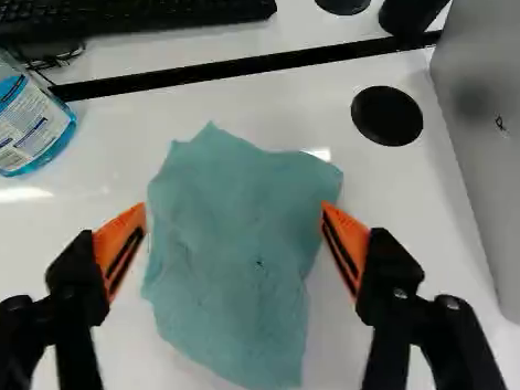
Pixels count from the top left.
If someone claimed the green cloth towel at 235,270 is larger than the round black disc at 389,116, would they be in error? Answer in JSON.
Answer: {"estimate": "no"}
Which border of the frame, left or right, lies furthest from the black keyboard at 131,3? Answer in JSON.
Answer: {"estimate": "right"}
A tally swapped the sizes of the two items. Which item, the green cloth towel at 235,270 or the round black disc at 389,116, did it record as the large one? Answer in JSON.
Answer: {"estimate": "the round black disc"}
